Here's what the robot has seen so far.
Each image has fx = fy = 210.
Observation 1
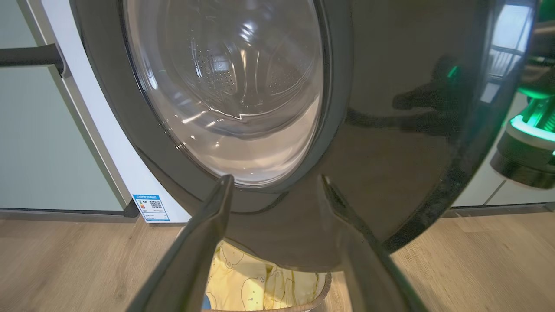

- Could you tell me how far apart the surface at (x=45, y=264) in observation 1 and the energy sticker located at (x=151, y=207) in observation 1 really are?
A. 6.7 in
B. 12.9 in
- B
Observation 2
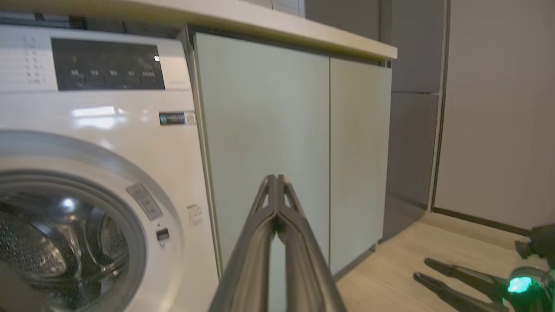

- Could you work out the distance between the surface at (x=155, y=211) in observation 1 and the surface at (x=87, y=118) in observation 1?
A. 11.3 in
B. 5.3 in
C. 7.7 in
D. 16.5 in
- A
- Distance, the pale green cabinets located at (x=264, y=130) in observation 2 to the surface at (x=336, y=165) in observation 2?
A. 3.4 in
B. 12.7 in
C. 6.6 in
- B
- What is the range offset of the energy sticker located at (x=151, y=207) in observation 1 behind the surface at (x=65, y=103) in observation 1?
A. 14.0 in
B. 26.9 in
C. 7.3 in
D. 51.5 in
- C
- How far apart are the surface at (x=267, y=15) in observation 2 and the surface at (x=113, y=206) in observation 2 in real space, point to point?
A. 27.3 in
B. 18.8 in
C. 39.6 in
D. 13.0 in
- B
